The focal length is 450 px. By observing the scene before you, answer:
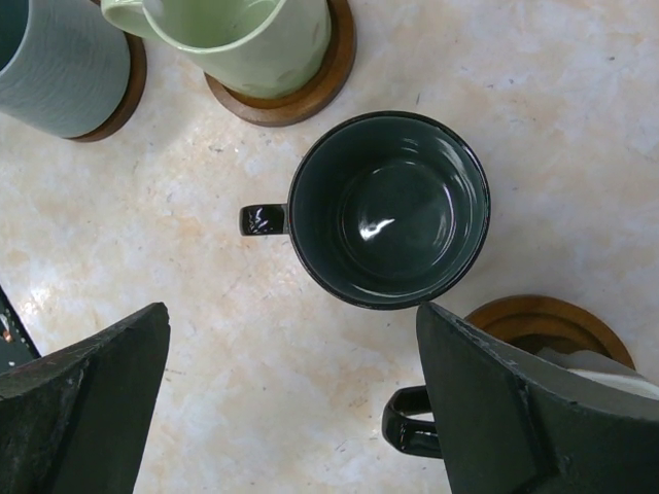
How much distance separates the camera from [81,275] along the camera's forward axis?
0.35 meters

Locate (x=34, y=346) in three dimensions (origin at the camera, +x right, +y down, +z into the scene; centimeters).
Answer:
(-25.0, 8.4, 36.0)

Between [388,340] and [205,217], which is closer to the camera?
[388,340]

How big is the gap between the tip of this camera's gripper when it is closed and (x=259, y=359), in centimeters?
18.3

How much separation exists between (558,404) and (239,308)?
269 mm

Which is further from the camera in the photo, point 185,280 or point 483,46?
point 185,280

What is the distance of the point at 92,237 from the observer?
346mm

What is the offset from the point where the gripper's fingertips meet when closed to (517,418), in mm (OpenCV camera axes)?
(47, 10, -65)

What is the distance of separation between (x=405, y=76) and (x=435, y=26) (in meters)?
0.04

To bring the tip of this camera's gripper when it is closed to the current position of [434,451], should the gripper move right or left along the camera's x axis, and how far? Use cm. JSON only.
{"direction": "right", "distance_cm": 5.5}

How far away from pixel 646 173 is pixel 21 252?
458 millimetres

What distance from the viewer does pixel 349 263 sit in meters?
0.28

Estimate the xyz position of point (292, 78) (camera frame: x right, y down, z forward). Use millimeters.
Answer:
(-23, -104, 274)

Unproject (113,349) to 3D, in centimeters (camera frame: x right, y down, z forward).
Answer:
(-4.9, 2.3, 9.9)

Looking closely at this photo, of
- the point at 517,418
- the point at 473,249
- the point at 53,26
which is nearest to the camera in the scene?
the point at 517,418

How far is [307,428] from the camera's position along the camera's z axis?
12.24 inches

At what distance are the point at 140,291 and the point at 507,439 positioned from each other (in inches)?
12.14

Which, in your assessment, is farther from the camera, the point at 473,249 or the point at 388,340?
the point at 388,340

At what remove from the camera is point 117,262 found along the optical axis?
0.34 m

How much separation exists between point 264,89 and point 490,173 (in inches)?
5.93

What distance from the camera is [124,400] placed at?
105 mm

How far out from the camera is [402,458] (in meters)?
0.30

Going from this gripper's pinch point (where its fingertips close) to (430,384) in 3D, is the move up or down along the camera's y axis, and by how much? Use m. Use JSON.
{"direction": "down", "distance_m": 0.020}

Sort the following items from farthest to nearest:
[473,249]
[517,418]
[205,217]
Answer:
[205,217], [473,249], [517,418]

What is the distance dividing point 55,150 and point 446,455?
37.2 cm

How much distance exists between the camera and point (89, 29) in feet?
0.93

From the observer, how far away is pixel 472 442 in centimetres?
10.4
